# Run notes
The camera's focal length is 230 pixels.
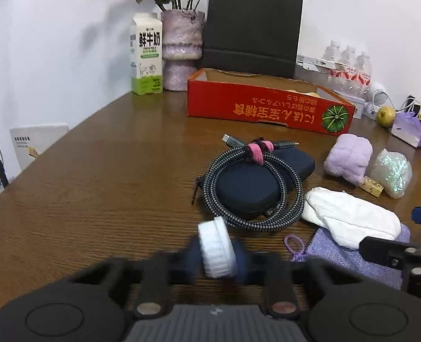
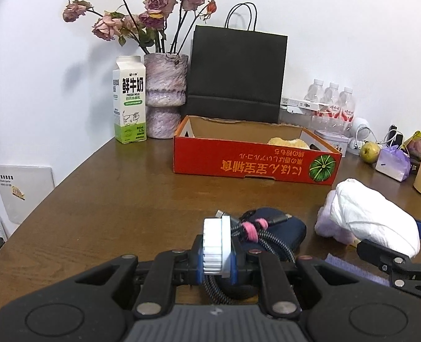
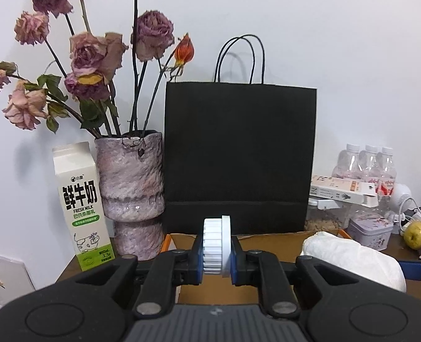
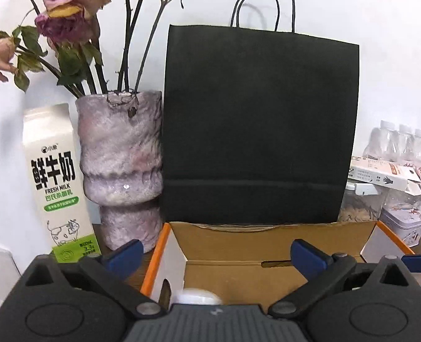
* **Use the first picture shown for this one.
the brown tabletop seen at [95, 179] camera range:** 23.7 cm
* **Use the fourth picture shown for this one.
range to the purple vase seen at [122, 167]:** 26.9 cm
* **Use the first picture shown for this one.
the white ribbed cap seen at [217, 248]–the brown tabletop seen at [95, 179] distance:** 18.1 cm
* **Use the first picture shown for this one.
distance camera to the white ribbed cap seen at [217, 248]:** 11.9 cm
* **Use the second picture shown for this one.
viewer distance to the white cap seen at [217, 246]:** 12.1 cm
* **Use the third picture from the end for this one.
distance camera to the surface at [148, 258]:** 22.3 cm
